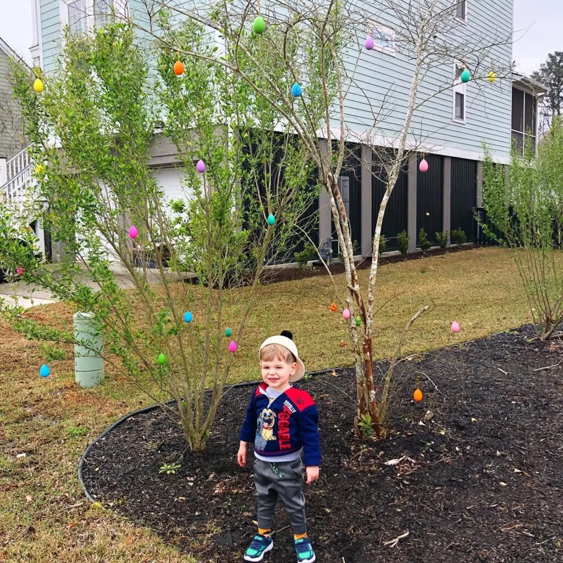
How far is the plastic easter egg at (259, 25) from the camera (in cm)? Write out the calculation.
Endpoints: (258, 15), (258, 34)
True span ≈ 8.5 cm
Span in pixels = 34 - 15 = 19 px
Focal length ≈ 540 px
Depth = focal length * true span / span in pixels = 540 * 8.5 / 19 = 241.6 cm
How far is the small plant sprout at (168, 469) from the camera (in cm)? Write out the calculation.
Endpoints: (159, 468), (181, 467)
True span ≈ 13.5 cm
Span in pixels = sqrt((181 - 159)^2 + (468 - 467)^2) = 22 px
Depth = focal length * true span / span in pixels = 540 * 13.5 / 22 = 331.4 cm
